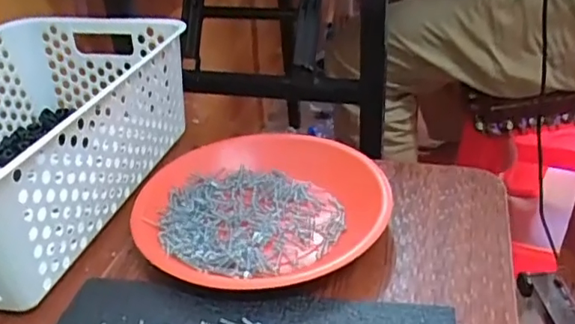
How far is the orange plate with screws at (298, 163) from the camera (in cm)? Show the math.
Opposite edges: (129, 220), (393, 202)
Physical span ≈ 21.0 cm
Span in the image = √((393 − 129)² + (220 − 202)²) = 265 px
Focal length ≈ 560 px
Depth = focal length × physical span ÷ span in the image = 560 × 21.0 ÷ 265 = 44.4 cm
